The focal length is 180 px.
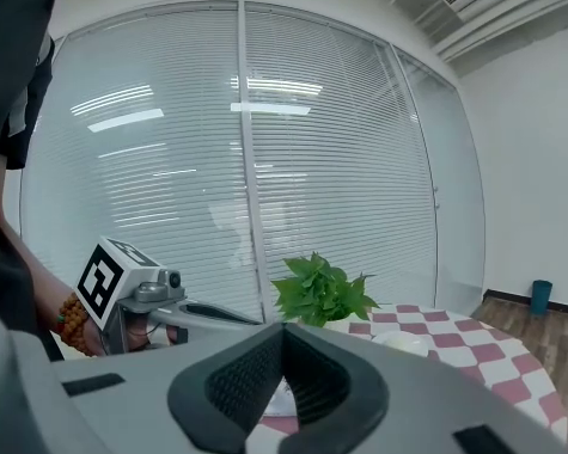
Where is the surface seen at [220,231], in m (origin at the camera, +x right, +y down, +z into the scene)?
(-0.224, 0.013, 0.622)

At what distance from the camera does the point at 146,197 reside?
552mm

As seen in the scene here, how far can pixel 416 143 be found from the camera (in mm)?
918

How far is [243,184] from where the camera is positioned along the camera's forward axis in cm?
64.7

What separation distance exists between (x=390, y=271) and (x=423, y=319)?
38.0 centimetres

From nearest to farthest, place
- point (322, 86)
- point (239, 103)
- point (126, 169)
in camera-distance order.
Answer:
point (126, 169), point (239, 103), point (322, 86)

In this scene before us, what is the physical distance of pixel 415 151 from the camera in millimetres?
910

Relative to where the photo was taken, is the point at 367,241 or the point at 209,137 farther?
the point at 367,241

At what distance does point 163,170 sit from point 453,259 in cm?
179.6

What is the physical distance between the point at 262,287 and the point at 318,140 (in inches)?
25.45

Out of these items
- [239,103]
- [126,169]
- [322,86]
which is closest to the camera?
[126,169]

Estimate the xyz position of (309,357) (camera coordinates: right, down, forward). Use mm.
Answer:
(12, 63, 75)

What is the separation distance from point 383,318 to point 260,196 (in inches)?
24.66

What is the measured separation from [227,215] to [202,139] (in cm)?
30.3

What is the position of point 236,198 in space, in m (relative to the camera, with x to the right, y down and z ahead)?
(-0.172, -0.102, 0.639)

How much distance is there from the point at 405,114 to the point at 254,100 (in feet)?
3.06

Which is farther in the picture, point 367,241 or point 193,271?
point 367,241

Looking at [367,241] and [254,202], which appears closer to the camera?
[254,202]

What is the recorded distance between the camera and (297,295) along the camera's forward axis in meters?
0.40

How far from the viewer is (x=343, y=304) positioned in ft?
1.41

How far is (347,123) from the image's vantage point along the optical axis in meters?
0.78

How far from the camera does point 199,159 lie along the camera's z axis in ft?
1.99

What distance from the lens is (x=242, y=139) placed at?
0.65m
